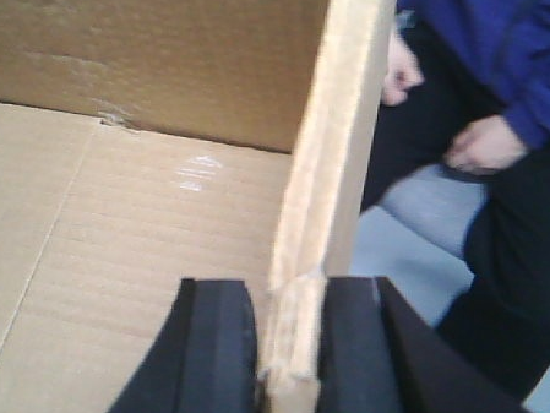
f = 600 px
Prompt: How far back from the lens is pixel (65, 343)? A rough figure will do. Spell it out.
Response: Thirty centimetres.

Prompt: How far back from the lens is the seated person at (524, 64)? A rough figure will do. Spell it out.
Response: Eighty-four centimetres.

Prompt: How far back from the lens is pixel (190, 205)? A rough figure will do. Spell it out.
Response: Thirty-six centimetres.

Prompt: How far back from the lens is pixel (404, 280)? A rough figure will do. Spell it out.
Response: One hundred ten centimetres.

Prompt: How far back from the lens is pixel (359, 168)? A rough figure will do. Spell it out.
Response: Fourteen centimetres.

Prompt: How far back from the lens is pixel (417, 170)? A rough figure will do. Spell it out.
Response: Ninety-one centimetres.

